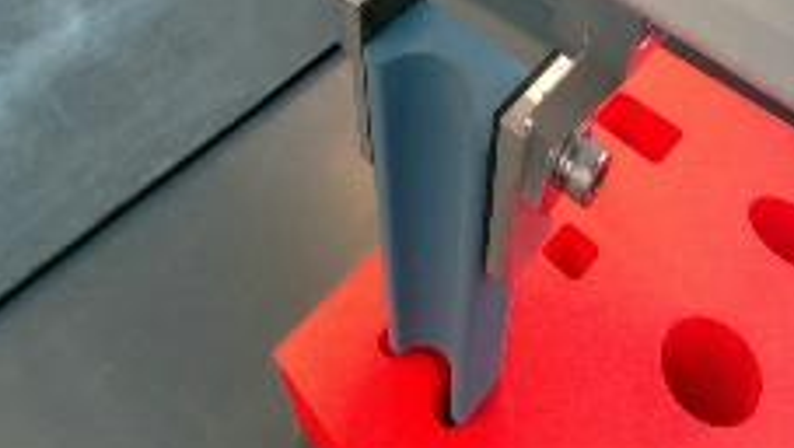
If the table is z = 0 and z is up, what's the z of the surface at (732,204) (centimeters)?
5.0 centimetres
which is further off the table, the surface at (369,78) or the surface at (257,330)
the surface at (369,78)
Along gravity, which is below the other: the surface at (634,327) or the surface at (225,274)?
the surface at (225,274)
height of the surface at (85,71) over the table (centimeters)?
4.3 centimetres
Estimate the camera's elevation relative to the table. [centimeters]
22.7 centimetres
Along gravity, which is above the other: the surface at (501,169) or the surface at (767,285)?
the surface at (501,169)
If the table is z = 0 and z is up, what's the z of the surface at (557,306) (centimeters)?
4.9 centimetres
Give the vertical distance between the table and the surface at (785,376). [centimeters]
5.0 centimetres
